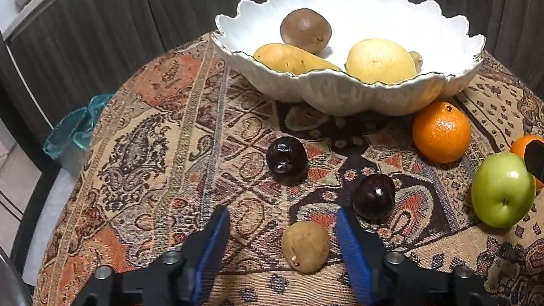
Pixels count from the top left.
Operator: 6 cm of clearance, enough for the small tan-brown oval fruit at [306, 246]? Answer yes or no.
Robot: yes
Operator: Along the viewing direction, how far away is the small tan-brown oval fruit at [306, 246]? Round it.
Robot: About 11 cm.
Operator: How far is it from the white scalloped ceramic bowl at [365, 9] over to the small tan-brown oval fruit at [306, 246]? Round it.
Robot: I'd say 33 cm.
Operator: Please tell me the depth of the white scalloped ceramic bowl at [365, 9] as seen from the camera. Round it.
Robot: Approximately 30 cm.
